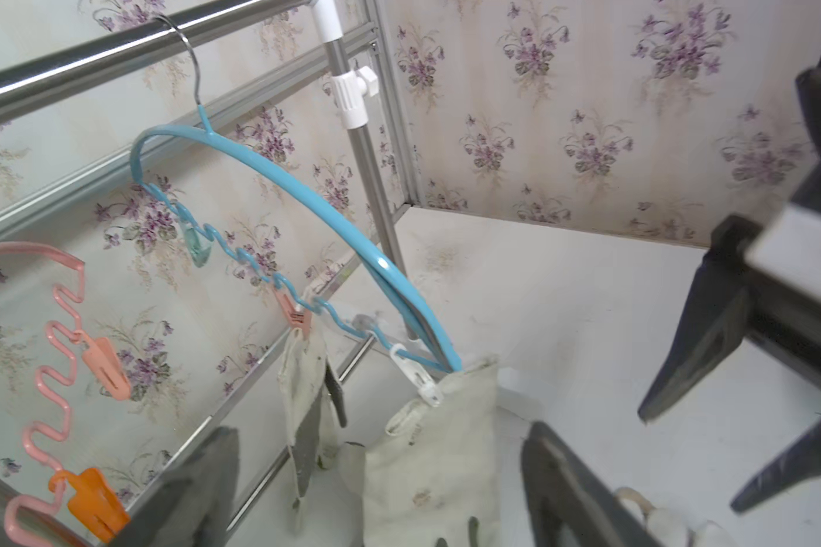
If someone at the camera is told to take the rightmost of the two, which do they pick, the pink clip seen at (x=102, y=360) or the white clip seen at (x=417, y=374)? The white clip.
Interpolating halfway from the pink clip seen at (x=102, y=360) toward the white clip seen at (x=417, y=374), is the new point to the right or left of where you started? Right.
